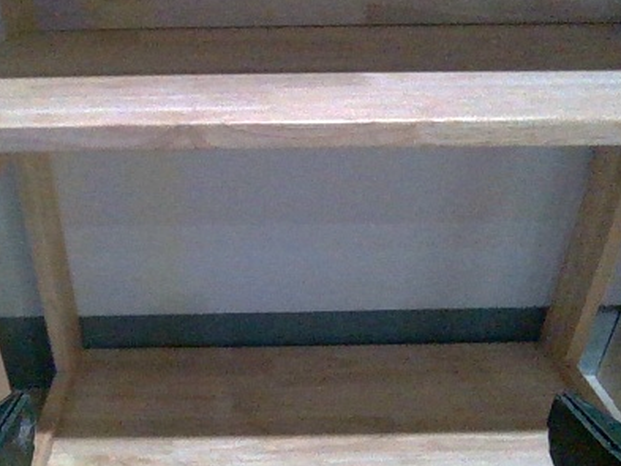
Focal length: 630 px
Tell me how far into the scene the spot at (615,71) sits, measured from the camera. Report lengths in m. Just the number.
0.51

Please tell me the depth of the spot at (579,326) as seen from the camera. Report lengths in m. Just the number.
0.82

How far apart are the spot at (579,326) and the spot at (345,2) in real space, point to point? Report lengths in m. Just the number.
0.49

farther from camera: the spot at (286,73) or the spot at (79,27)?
spot at (79,27)

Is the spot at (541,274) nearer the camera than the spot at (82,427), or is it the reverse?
spot at (82,427)

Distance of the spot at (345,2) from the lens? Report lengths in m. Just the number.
0.63

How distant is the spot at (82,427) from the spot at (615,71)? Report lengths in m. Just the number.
0.62

